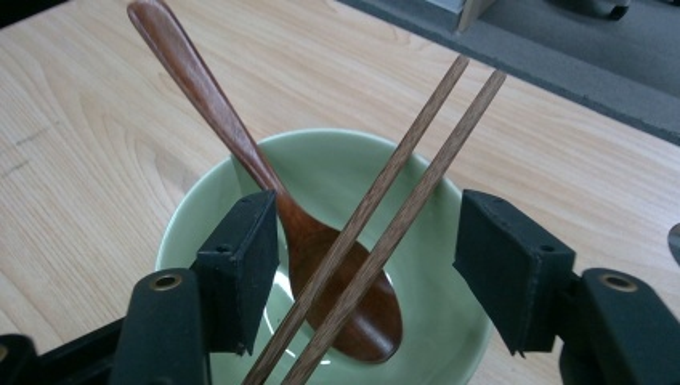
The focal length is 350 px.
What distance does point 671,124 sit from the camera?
109.6 centimetres

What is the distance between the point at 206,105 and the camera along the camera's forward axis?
0.146m

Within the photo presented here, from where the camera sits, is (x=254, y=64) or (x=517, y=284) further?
(x=254, y=64)

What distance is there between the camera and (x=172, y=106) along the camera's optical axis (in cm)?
26.4

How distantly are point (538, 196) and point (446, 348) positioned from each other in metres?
0.145

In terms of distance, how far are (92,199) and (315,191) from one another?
14.7 cm

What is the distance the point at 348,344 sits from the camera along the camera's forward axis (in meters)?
0.149

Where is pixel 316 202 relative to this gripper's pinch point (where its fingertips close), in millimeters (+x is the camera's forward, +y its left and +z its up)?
(70, 20, 1)

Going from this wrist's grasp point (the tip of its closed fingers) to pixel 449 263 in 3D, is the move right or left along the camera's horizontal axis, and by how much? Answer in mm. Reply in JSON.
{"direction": "right", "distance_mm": 37}

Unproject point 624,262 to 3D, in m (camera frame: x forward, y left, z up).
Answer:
(0.201, -0.167, -0.041)

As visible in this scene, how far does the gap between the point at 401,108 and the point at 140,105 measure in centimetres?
20.0

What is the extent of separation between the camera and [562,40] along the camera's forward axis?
133.2 centimetres

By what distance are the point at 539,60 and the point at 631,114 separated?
0.347 meters

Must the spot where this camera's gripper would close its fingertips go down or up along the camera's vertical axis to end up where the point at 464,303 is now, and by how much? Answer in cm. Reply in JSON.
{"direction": "down", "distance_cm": 3.5}

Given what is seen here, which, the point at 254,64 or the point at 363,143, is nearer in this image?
the point at 363,143

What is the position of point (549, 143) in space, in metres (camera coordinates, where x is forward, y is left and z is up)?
(0.251, -0.153, 0.035)

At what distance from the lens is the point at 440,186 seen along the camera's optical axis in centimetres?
14.6

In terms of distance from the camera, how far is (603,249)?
8.08 inches

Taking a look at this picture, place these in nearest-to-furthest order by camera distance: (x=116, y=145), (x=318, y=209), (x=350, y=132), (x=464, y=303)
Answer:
(x=464, y=303)
(x=350, y=132)
(x=318, y=209)
(x=116, y=145)

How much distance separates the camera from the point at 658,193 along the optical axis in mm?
229

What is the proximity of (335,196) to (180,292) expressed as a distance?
12.3 centimetres

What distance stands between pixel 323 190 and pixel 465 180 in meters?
0.106

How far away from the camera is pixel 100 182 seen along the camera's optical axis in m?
0.224

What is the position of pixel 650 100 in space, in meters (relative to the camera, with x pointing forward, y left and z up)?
(1.156, -1.041, 0.308)

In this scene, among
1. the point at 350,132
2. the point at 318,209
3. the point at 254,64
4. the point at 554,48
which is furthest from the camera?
the point at 554,48

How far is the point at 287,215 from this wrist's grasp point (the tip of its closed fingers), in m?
0.049

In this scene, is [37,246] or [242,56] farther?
[242,56]
